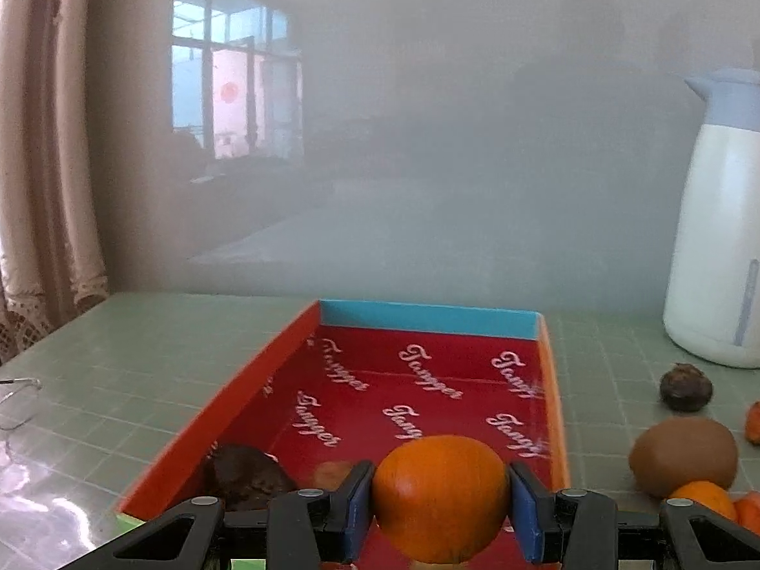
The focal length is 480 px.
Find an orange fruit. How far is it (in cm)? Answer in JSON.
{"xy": [440, 498], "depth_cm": 12.0}
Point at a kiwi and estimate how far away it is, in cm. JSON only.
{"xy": [682, 456], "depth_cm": 22.3}
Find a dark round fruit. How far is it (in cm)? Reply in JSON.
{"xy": [686, 388], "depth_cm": 31.8}
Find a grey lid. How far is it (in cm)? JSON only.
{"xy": [752, 106], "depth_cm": 30.2}
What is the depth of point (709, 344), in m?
0.386
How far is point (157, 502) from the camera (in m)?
0.170
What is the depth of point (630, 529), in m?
0.093
